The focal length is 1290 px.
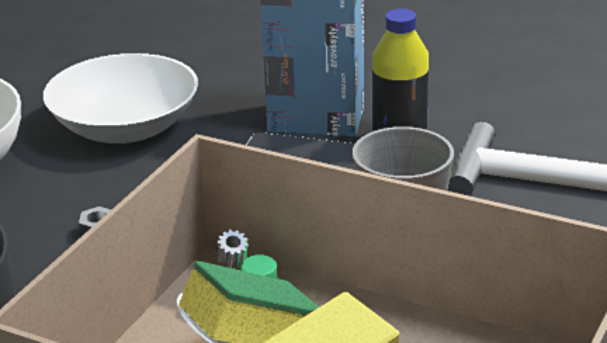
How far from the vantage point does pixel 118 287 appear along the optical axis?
106.9 centimetres

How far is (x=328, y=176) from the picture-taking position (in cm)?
109.5

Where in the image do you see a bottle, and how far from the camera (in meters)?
[399, 75], 1.296 meters

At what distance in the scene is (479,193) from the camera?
1.273 meters

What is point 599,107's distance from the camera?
1.414 m

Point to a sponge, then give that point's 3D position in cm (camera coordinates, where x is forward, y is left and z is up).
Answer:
(242,304), at (93.5, 4.4, -9.6)

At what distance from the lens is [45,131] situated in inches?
55.39

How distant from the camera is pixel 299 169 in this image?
43.50 inches

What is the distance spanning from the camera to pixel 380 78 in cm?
130.8

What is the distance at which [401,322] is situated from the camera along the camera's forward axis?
3.594 ft

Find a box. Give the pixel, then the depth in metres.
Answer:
[314,49], 1.330 metres
